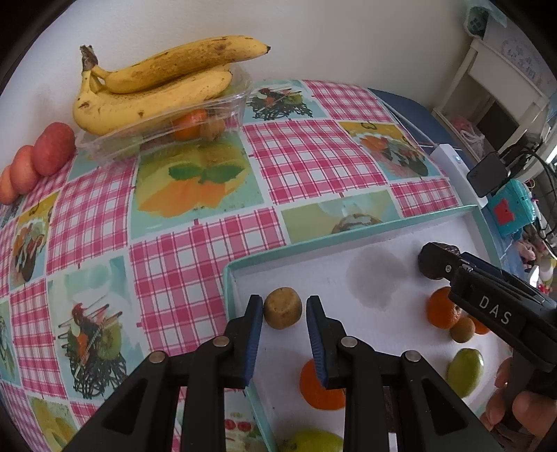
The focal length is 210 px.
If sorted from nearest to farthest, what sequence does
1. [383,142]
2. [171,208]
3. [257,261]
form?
[257,261] → [171,208] → [383,142]

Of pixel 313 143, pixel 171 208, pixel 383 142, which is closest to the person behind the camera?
pixel 171 208

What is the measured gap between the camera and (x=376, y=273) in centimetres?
16.2

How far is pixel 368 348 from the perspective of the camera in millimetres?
70

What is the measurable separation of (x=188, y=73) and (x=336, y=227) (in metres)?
0.218

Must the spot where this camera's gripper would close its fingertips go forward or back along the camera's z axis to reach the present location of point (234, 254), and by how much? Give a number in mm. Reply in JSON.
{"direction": "forward", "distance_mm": 23}

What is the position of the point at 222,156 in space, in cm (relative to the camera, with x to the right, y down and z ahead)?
(-5.7, -8.4, 18.8)

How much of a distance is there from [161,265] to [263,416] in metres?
0.126

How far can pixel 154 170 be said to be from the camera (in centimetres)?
17.4

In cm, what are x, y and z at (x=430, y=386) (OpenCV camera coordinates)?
(5.1, 4.9, 4.8)

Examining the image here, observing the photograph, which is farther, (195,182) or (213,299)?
(195,182)

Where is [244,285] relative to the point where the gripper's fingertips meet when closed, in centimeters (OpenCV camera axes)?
(-2.6, -0.7, 1.5)

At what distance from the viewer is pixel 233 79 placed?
6.71 inches

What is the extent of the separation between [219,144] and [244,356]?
0.644ft

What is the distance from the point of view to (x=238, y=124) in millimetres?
217

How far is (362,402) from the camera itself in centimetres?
4.7

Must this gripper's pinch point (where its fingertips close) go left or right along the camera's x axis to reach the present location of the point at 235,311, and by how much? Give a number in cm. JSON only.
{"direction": "left", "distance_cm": 3.0}

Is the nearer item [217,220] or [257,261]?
[257,261]

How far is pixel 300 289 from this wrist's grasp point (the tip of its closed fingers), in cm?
2.3

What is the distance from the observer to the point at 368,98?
0.946 feet

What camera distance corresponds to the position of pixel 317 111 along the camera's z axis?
0.817 ft

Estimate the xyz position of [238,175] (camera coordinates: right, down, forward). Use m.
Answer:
(-0.038, -0.061, 0.179)

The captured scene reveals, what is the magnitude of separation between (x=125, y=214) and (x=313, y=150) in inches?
7.56

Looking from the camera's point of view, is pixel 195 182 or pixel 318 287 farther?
pixel 195 182

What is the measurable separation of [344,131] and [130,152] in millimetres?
253

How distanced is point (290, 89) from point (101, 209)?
29.8 centimetres

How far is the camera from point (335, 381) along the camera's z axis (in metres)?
0.063
